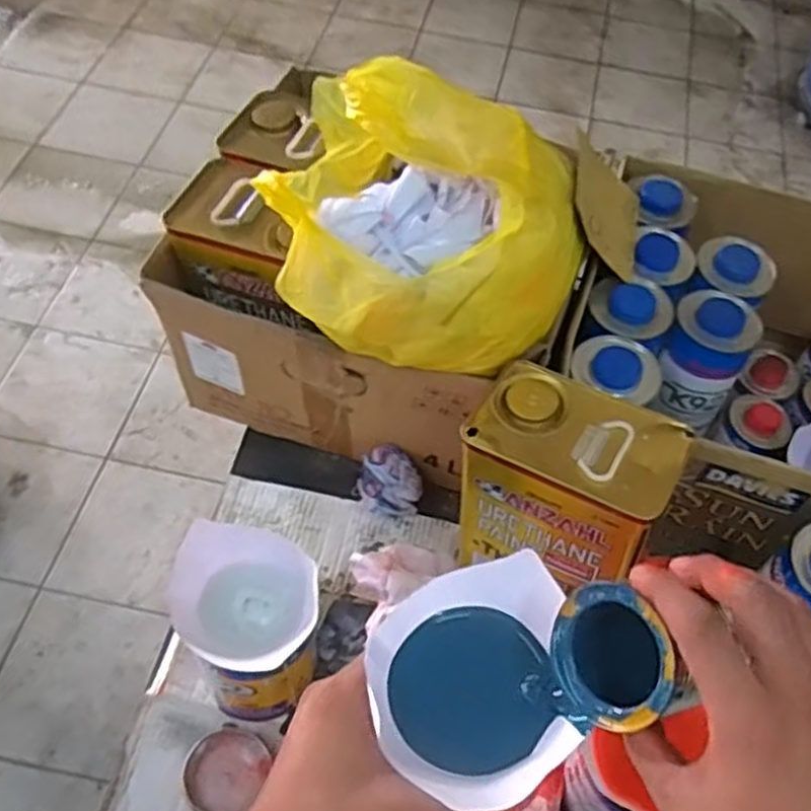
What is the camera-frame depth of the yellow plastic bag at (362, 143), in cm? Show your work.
Edge pixels: (252, 186), (572, 186)
Actual size parallel to the image plane ~ 28.3 cm
Size in the image = 572 - 252 = 320 px
Focal length ~ 770 px
Distance from the camera = focal length * actual size / size in the image = 770 * 28.3 / 320 = 68.1 cm
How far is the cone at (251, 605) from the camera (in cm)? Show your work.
Edge pixels: (242, 525), (242, 672)
Actual size parallel to the image plane ~ 12.1 cm
Size in the image = 672 - 525 = 147 px
Distance from the camera = focal length * actual size / size in the image = 770 * 12.1 / 147 = 63.4 cm
